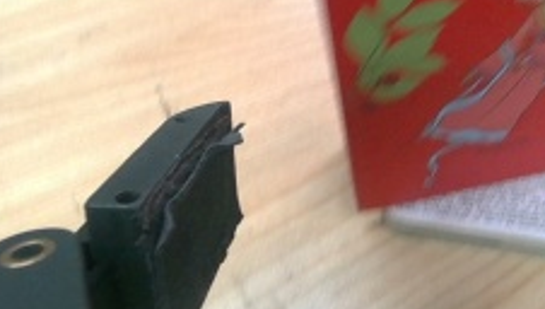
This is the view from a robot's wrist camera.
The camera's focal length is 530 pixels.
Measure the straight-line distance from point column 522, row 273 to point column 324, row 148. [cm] 8.6 centimetres
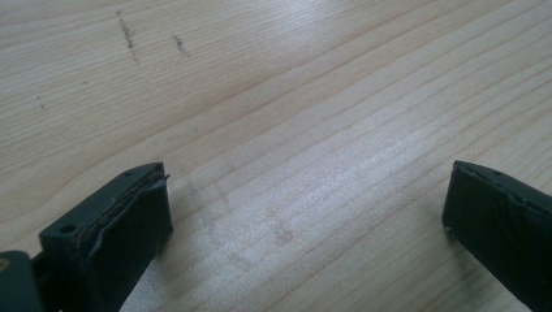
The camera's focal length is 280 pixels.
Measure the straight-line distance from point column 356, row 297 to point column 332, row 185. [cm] 3.7 centimetres
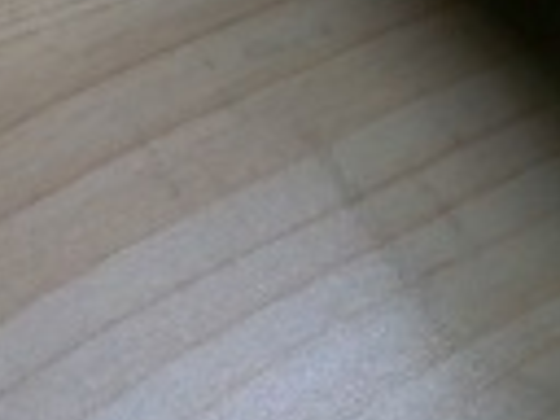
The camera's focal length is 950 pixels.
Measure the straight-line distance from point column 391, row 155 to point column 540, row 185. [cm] 1.8 centimetres
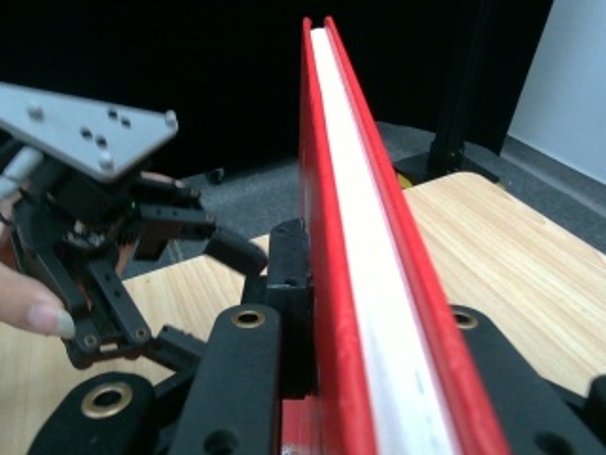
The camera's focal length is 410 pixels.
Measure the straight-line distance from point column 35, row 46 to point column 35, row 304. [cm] 113.6 centimetres
